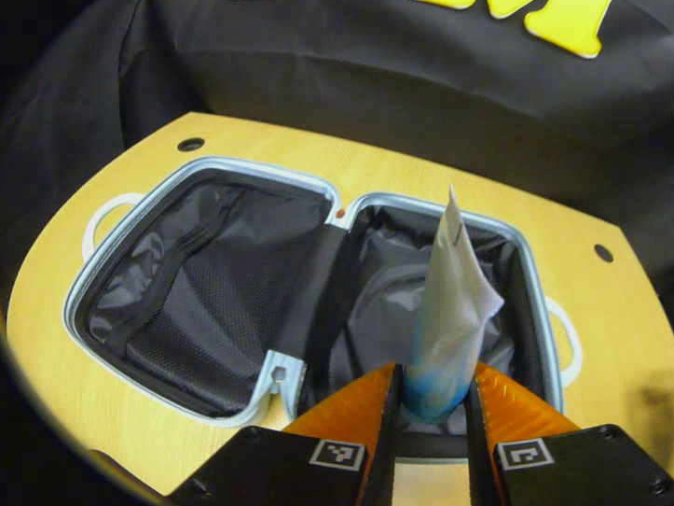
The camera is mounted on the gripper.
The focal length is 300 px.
The vector from the wooden table seen at x=636, y=339 to the pale blue suitcase seen at x=254, y=171 has a length of 61.7 cm.
Relative to the camera, the wooden table seen at x=636, y=339 sits at a depth of 26.1 cm.
For the tabletop seen at x=603, y=253 versus the pale blue suitcase seen at x=254, y=171, closer to the camera is the pale blue suitcase.
distance from the tabletop seen at x=603, y=253 to the spot at x=265, y=182 is roughly 60.4 cm
The straight-line distance between the white tube seen at x=449, y=302 and the spot at x=493, y=277 is 28.5 cm.
Comparing how far the white tube seen at x=449, y=302 and the spot at x=254, y=211 are from the camera, the nearer is the white tube seen at x=449, y=302.
The estimated depth of the spot at x=265, y=182 from the camera is 34.1 cm.
